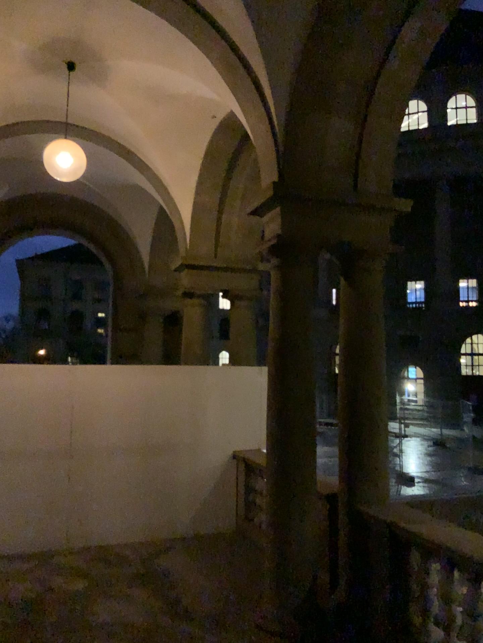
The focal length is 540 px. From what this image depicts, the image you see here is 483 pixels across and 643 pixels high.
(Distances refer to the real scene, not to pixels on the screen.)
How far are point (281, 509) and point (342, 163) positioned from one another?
9.34 ft

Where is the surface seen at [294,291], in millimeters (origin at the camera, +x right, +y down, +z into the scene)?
(434, -187, 4336)

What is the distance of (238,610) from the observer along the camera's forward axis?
444cm

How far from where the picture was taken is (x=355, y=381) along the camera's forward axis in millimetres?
4547

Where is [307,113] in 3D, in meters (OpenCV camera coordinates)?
(0.53, -1.60, 4.27)

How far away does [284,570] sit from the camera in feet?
13.4

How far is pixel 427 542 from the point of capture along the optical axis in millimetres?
3545

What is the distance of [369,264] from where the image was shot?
4.52m

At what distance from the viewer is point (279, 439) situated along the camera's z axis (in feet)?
13.7

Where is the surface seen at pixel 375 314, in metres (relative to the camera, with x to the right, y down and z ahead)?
(1.13, 0.00, 4.52)

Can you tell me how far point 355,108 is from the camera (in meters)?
4.41

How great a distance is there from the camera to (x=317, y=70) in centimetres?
416

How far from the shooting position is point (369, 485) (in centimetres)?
434

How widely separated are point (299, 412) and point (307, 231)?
57.0 inches
